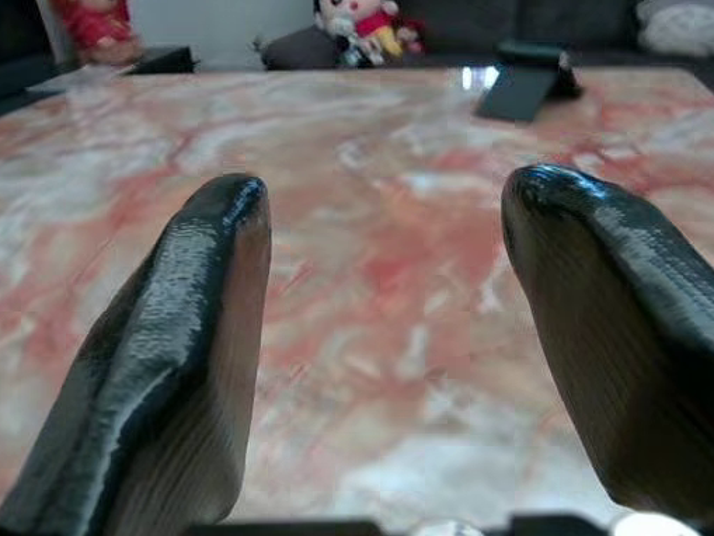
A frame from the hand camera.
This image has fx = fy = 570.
Operator: Estimate the camera's range to the point at (122,111). [cm]
Robot: 72.2
Operator: At what distance from the camera does the point at (303,385) appear in cm?
Robot: 27.0
Operator: If I drew a straight line from the point at (39,188) to the point at (28,206), how long would it be in cm?
Robot: 4.3
Operator: What's the distance from my viewpoint to the point at (435,322) in cm?
Robot: 30.4
Operator: Q: distance between the point at (435,322) and the point at (122,111) in cm?
Robot: 59.1
Operator: distance from camera to the point at (28,206) in cm?
Robot: 46.7
Operator: How far is the point at (303,385) located from the point at (457,365) in cm?
Robot: 7.4
Operator: Estimate the camera's range to the point at (39,188). [cm]
Robot: 50.4
